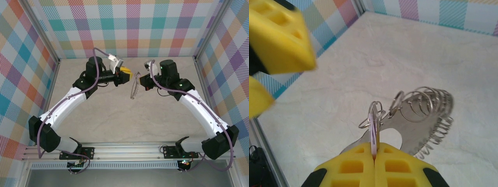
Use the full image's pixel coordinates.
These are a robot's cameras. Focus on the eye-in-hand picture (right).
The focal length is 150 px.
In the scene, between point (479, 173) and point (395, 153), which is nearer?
point (395, 153)

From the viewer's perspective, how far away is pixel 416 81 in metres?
0.46

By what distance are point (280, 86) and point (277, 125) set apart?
0.699ft

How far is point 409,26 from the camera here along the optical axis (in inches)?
23.54

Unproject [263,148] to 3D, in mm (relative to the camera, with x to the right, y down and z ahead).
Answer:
(-376, 188, 526)

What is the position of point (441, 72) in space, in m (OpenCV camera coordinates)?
(0.203, -0.063, 0.445)

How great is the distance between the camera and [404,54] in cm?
53.0

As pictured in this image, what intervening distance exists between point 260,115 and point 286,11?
69.5 cm

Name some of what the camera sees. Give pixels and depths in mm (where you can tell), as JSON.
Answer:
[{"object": "keyring", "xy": [408, 130]}, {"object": "key", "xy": [373, 130], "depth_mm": 83}, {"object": "worktop", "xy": [404, 46], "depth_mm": 548}]

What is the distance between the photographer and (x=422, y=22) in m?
0.58

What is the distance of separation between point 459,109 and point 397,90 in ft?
0.56

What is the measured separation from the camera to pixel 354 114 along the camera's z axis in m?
0.47

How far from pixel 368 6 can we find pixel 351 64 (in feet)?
1.22

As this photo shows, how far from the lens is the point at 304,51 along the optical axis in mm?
82

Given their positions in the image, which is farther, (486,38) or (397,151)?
(486,38)

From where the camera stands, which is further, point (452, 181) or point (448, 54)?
point (448, 54)

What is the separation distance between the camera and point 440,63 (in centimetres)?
46.1

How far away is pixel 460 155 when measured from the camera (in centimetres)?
32.5
